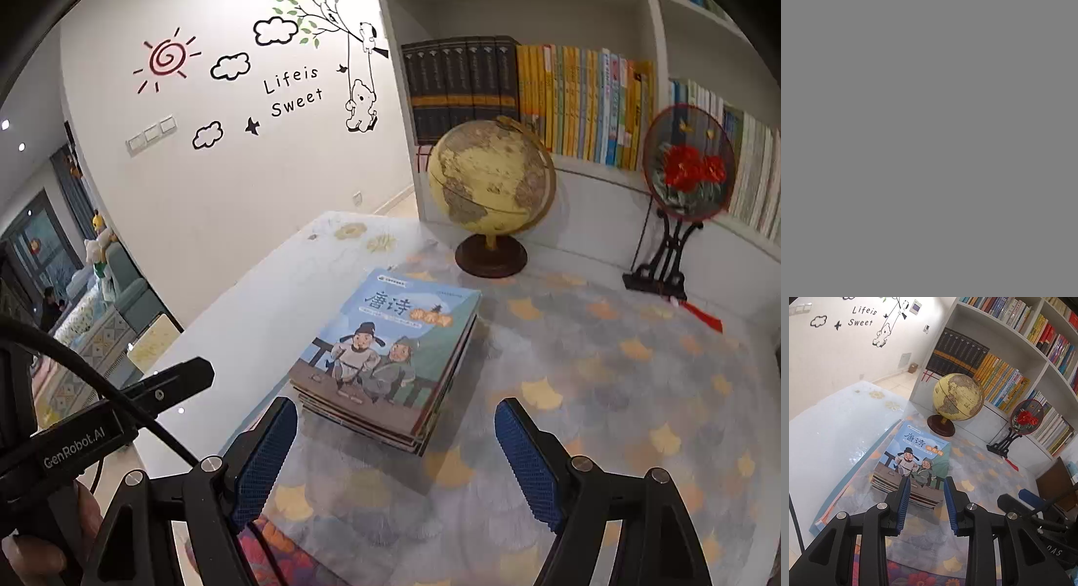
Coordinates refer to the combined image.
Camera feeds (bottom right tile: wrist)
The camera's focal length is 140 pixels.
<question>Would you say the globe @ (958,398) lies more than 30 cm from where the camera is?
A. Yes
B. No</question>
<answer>A. Yes</answer>
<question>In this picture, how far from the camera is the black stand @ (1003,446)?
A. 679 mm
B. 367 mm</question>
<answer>A. 679 mm</answer>
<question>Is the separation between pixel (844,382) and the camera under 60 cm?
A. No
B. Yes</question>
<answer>A. No</answer>
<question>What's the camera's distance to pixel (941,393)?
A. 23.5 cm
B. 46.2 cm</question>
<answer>B. 46.2 cm</answer>
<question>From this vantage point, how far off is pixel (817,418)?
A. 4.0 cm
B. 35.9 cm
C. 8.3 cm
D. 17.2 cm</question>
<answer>B. 35.9 cm</answer>
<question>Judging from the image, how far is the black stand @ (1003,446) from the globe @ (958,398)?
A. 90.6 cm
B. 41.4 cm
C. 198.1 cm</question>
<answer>B. 41.4 cm</answer>
